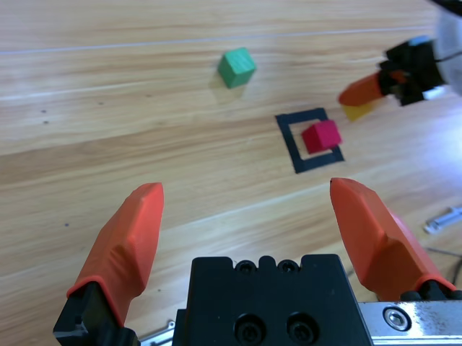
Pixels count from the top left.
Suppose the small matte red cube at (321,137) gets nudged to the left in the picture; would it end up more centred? Yes
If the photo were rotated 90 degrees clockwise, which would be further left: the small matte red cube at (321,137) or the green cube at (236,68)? The small matte red cube
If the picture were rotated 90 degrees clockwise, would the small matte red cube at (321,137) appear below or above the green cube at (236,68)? Below
